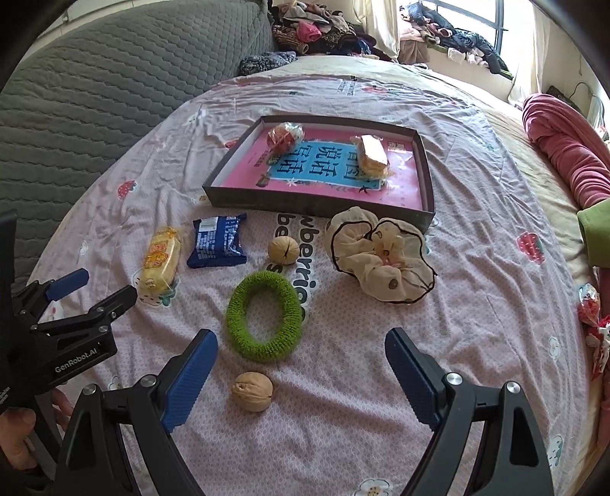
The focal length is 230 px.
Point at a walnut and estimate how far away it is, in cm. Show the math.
Location: (283, 250)
Endpoints: (267, 252), (299, 249)
Span in the image = √((299 − 267)² + (252 − 249)²) = 32 px
Physical span ≈ 3.3 cm
Distance from the camera = focal length × physical span ÷ span in the image = 230 × 3.3 ÷ 32 = 23.7 cm
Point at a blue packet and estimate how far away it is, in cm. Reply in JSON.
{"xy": [217, 241], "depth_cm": 25.4}
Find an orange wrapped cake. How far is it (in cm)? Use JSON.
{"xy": [373, 155], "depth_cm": 29.9}
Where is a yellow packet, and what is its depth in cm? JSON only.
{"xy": [160, 260], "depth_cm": 23.4}
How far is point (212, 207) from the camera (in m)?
0.317
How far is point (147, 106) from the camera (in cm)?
52.5
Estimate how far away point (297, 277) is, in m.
0.238
